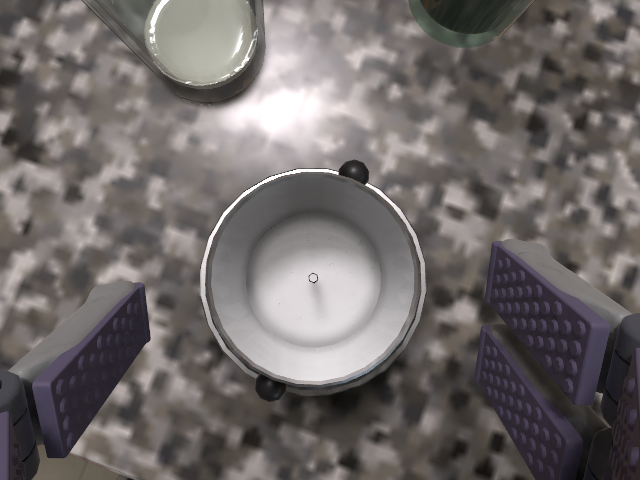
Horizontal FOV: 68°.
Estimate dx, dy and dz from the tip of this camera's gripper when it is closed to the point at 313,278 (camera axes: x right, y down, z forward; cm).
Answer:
(-0.1, -0.9, 4.9)

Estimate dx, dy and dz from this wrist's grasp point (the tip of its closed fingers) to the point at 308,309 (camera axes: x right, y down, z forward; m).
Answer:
(-0.004, 0.007, 0.080)

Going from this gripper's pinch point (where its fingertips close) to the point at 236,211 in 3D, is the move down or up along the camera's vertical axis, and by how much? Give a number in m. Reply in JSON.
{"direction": "up", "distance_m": 0.033}

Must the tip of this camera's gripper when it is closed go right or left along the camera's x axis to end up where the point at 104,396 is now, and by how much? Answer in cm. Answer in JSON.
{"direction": "left", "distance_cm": 4.9}

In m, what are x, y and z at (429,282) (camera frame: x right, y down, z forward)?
(0.053, 0.020, 0.228)

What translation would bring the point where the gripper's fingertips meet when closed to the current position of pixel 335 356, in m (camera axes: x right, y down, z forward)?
(0.007, 0.022, 0.056)

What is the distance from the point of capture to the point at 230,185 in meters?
0.231

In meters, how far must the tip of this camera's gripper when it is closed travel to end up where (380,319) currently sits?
0.066

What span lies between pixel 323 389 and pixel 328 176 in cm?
10.6

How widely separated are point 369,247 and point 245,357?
0.081 m

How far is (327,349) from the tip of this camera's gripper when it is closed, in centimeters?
7.5

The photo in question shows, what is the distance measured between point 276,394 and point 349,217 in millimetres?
80

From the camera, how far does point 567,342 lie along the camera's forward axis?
0.307 ft

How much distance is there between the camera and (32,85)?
0.235 m

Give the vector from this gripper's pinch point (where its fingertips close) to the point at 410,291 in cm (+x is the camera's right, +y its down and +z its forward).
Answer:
(3.2, -0.6, 3.3)

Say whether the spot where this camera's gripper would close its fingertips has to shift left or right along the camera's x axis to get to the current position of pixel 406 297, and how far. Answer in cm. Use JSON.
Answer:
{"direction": "right", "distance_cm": 3.1}

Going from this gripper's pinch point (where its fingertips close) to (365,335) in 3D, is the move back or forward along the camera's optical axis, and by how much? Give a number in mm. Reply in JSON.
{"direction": "forward", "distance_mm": 63}

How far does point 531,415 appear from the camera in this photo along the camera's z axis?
0.108 meters

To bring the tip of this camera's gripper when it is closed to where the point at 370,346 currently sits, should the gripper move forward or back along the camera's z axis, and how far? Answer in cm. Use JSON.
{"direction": "forward", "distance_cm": 4.4}

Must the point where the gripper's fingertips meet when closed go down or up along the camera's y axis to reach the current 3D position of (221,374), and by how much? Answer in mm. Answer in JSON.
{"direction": "down", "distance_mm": 40}
